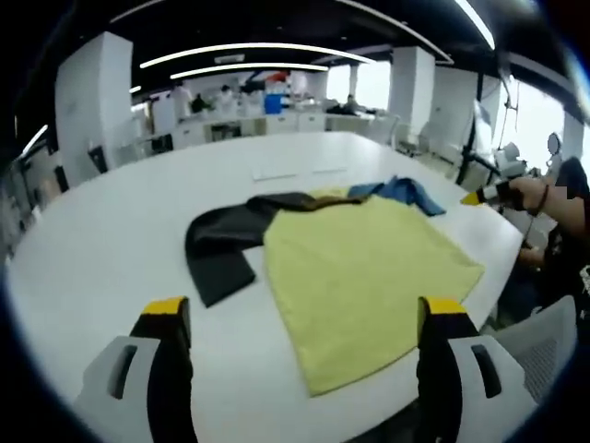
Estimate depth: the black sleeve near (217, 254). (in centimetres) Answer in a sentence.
The range from the camera to the black sleeve near (217, 254) is 29.2 cm.

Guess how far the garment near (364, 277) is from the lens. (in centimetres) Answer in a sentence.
Relative to the camera, the garment near (364, 277) sits at a depth of 26.7 cm.

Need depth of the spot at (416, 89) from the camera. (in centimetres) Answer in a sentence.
In this image, the depth of the spot at (416, 89) is roughly 304.0 cm.

